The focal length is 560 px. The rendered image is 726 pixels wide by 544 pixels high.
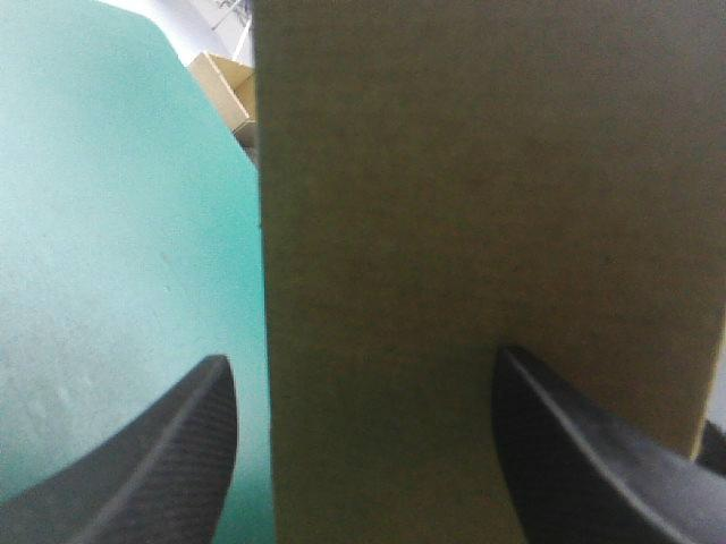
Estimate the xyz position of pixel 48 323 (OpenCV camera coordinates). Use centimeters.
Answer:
(-20.0, 5.1, 36.5)

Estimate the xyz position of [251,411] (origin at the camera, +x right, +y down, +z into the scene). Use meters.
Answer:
(-0.091, 0.143, 0.477)

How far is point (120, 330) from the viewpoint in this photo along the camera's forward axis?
411mm

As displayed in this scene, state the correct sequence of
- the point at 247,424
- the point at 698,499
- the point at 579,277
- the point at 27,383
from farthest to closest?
1. the point at 247,424
2. the point at 27,383
3. the point at 579,277
4. the point at 698,499

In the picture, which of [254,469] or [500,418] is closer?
[500,418]

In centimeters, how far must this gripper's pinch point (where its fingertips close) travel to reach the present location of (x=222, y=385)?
3.0

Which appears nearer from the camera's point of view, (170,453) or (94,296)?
(170,453)

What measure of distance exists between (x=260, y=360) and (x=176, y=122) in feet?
1.01

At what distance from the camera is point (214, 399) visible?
10.3 centimetres

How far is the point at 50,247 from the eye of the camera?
1.314 feet

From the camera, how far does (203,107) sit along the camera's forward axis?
2.466 ft

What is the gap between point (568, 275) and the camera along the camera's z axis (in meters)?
0.11

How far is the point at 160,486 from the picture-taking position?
0.261 ft

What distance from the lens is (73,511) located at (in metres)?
0.07

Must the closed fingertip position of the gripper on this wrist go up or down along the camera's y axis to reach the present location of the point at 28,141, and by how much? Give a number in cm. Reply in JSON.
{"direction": "up", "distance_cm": 11.2}

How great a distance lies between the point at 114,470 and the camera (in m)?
0.07

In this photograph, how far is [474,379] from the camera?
12.3 centimetres

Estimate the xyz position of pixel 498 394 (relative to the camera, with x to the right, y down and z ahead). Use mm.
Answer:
(28, 30, 113)

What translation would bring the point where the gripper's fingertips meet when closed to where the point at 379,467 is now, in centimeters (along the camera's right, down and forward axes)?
(0.4, 2.3, 1.7)

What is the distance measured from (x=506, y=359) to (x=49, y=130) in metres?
0.47

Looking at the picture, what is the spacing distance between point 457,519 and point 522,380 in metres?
0.06

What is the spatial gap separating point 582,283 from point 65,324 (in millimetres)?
359

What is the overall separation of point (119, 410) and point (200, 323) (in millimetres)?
124

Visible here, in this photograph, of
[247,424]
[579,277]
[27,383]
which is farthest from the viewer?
[247,424]

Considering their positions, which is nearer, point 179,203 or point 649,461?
point 649,461

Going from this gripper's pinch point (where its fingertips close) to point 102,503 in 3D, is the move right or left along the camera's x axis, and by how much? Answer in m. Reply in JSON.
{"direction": "left", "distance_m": 0.032}
